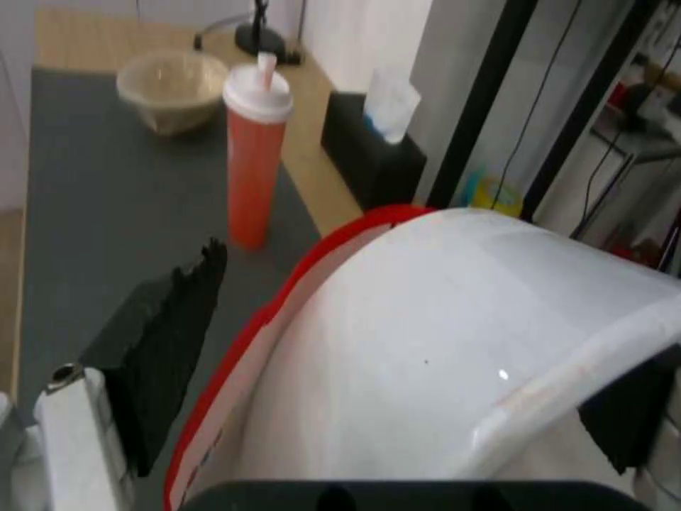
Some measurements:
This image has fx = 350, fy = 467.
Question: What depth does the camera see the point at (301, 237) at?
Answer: 59.2 centimetres

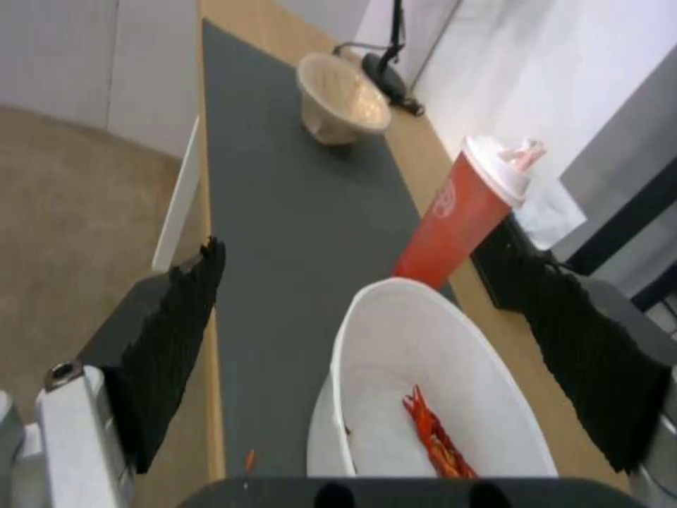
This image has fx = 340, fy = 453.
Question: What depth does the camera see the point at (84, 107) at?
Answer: 127.0 centimetres

